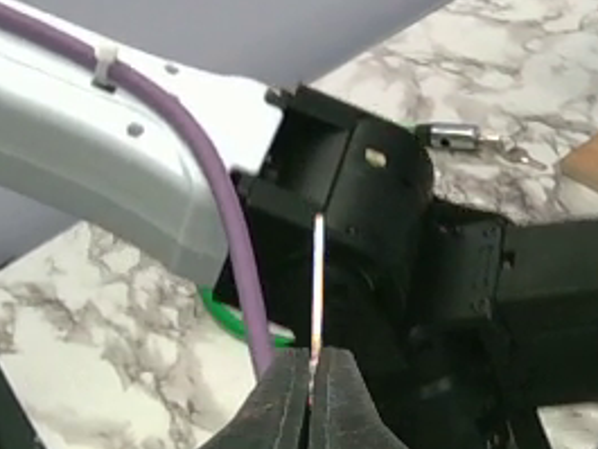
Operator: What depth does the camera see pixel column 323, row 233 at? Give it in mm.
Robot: 288 mm.
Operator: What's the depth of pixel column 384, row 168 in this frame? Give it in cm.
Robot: 31.5 cm.
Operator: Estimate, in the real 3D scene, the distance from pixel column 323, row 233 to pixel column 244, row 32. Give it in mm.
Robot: 677 mm.
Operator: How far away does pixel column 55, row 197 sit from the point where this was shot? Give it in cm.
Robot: 31.2 cm.
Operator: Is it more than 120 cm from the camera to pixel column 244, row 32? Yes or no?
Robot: No.
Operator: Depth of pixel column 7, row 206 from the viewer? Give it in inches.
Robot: 34.4 in.
